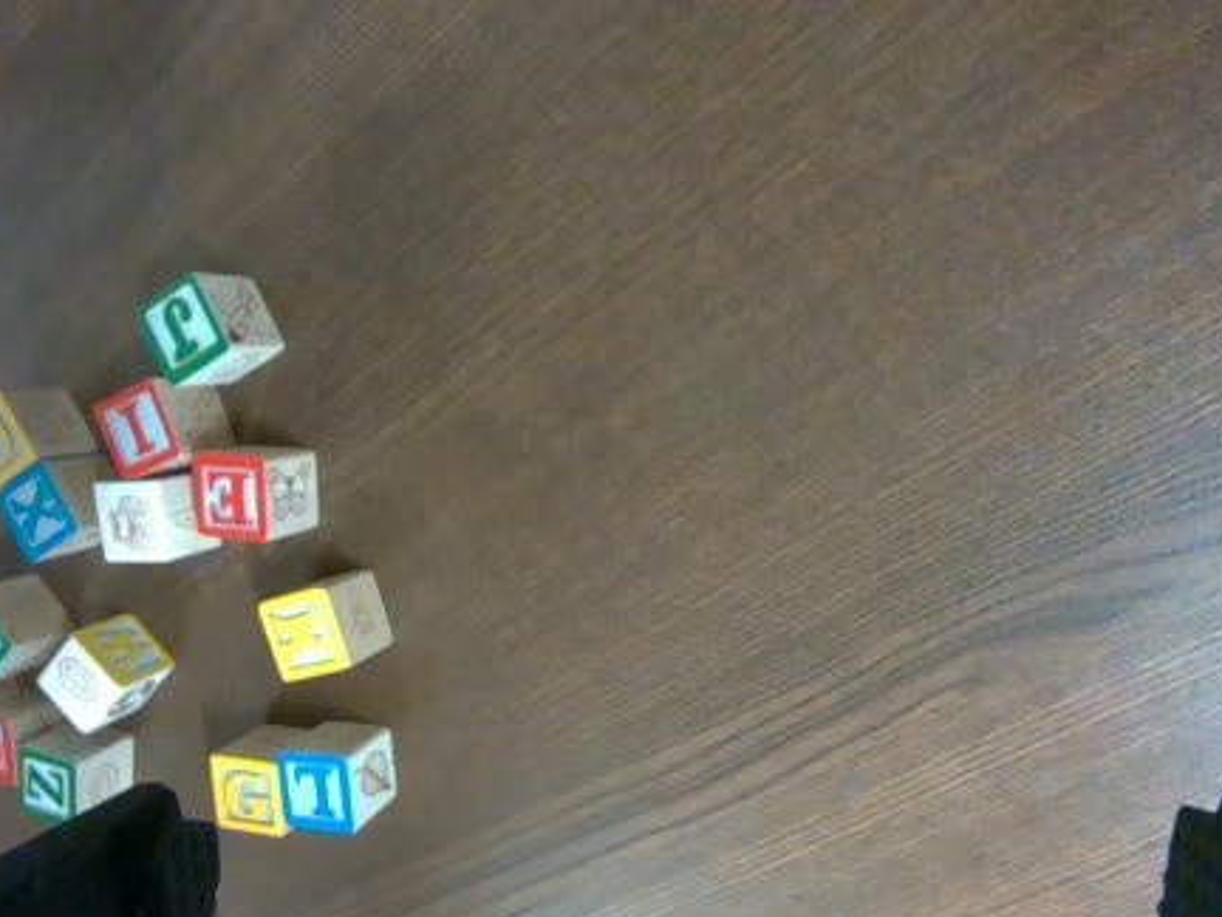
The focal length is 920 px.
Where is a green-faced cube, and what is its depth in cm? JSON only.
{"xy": [207, 324], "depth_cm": 31.4}
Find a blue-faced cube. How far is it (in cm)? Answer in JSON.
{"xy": [340, 779], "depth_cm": 33.3}
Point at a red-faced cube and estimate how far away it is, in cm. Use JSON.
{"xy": [250, 482], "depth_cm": 32.1}
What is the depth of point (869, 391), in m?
0.29
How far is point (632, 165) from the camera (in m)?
0.30
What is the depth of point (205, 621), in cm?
37.5
